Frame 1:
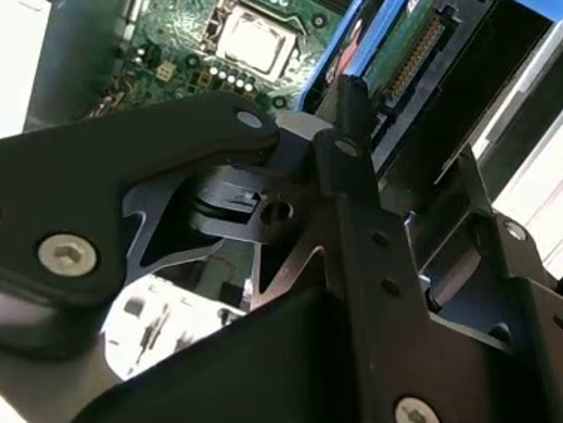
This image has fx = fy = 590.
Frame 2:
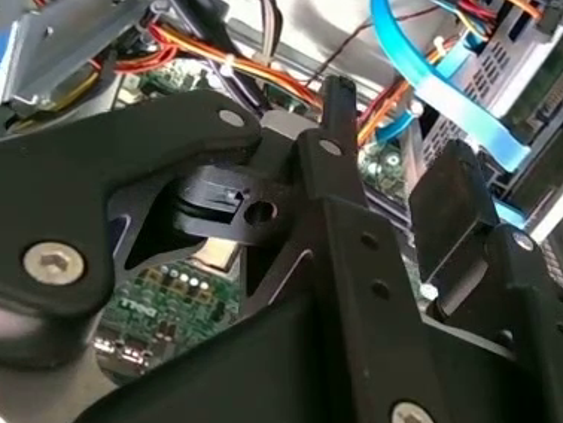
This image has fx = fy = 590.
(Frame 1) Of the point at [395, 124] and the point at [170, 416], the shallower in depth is the point at [170, 416].
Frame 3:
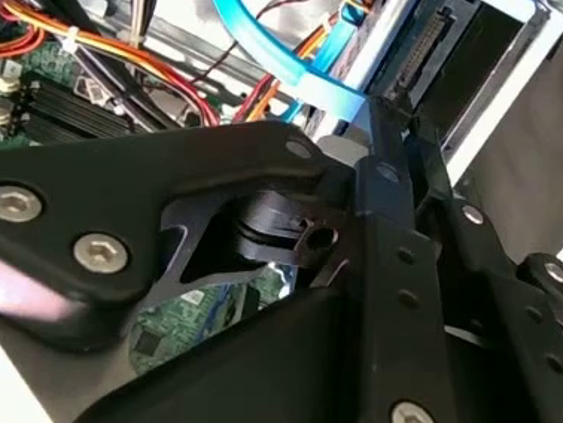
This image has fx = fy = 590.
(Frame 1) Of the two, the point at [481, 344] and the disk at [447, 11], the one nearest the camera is the point at [481, 344].
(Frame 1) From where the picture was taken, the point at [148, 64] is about 47.3 cm away.
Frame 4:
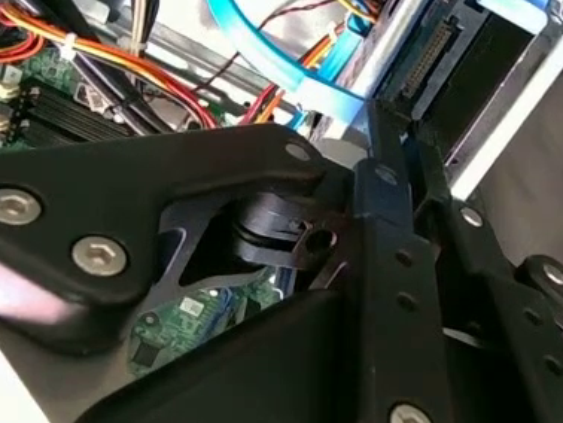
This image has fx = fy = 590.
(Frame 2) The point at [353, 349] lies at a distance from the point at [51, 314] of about 3.4 cm.
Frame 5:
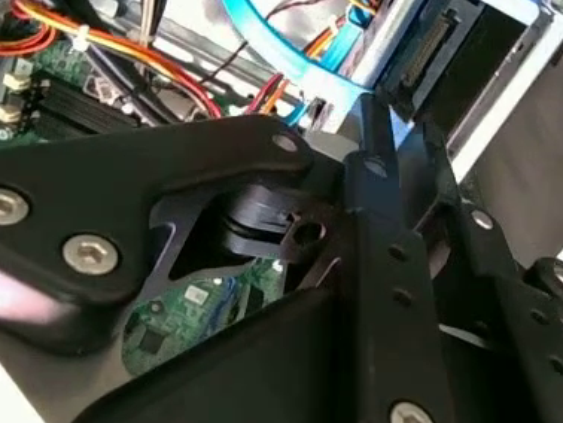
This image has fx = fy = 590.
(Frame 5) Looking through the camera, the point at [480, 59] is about 15.6 cm away.
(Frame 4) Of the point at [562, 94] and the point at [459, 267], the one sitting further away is the point at [562, 94].
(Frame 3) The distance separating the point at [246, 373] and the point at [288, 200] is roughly 4.2 cm.
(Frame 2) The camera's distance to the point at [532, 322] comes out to 9.0 cm.
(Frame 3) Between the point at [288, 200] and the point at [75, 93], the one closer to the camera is the point at [288, 200].
